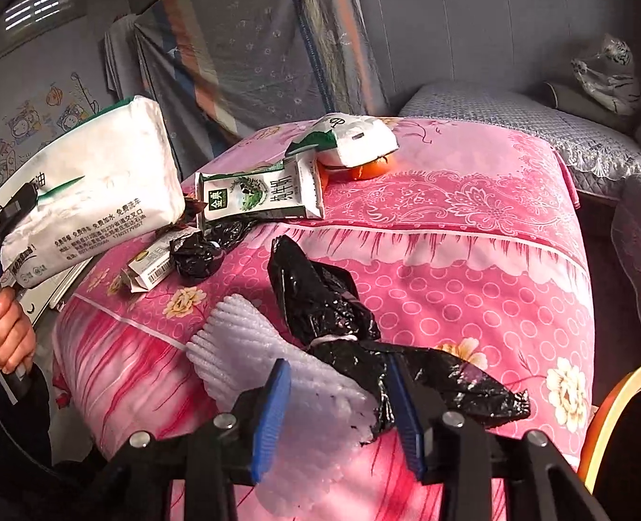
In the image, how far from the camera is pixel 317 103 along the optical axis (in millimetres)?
1438

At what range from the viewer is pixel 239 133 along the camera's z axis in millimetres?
1741

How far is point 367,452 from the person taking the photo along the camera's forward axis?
132 mm

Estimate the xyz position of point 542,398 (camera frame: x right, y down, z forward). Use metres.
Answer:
(0.135, 0.080, 0.123)

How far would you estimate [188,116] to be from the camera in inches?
69.48

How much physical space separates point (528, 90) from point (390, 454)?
207.1 cm

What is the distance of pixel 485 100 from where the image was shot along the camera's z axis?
1.099 meters

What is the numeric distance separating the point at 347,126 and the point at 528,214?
0.215m

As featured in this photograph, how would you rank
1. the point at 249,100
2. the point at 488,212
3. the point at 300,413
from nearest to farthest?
the point at 300,413 → the point at 488,212 → the point at 249,100

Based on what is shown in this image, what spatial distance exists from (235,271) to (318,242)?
89 mm

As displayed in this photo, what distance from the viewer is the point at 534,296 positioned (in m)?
0.176

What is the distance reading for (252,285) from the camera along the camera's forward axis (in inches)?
10.47

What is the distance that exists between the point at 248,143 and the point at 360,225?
1.570ft

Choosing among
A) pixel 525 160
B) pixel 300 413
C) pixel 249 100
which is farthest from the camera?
pixel 249 100

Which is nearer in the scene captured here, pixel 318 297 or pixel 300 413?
pixel 300 413

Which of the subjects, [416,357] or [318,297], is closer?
[416,357]

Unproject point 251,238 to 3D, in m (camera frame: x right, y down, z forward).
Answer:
(-0.081, -0.027, 0.335)

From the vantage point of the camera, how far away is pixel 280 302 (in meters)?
0.180

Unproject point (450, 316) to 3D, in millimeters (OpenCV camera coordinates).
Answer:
(89, 38, 184)

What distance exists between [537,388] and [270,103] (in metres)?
1.777

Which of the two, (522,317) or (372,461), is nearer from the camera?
(372,461)

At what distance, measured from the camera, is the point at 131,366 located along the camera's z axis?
21.7 centimetres

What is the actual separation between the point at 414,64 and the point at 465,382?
6.517 feet
